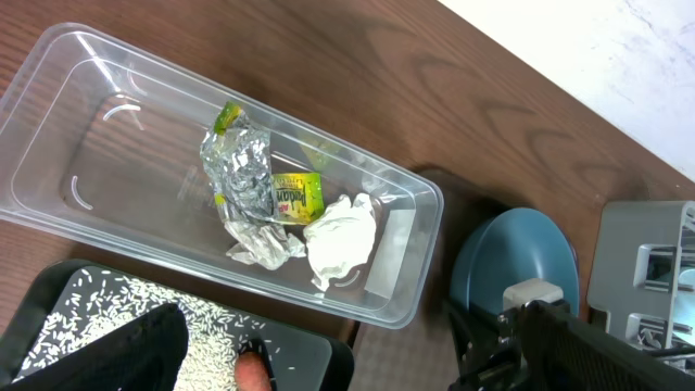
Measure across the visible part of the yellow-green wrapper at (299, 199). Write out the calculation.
True span ≈ 5.3 cm
Endpoints: (296, 173), (302, 224)
Span in the image = sqrt((302 - 296)^2 + (224 - 173)^2) = 51 px
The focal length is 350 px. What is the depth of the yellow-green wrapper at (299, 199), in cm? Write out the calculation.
Depth = focal length * true span / span in the image = 350 * 5.3 / 51 = 36.4 cm
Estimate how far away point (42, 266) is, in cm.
28.7
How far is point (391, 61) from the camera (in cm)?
43.2
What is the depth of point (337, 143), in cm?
29.1
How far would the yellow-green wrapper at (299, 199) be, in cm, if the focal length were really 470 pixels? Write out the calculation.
Depth = focal length * true span / span in the image = 470 * 5.3 / 51 = 48.8 cm
